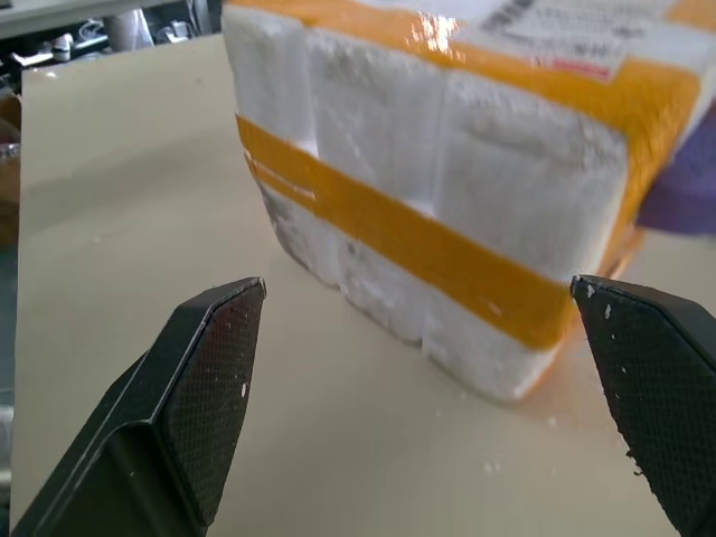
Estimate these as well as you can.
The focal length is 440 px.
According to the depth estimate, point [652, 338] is 2.9 inches from the camera.
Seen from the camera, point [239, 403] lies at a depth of 3.4 inches.
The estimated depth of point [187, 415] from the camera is 2.5 inches.
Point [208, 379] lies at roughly 2.8 inches from the camera.
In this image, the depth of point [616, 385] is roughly 3.4 inches.
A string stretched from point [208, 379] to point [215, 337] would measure 0.3 inches.
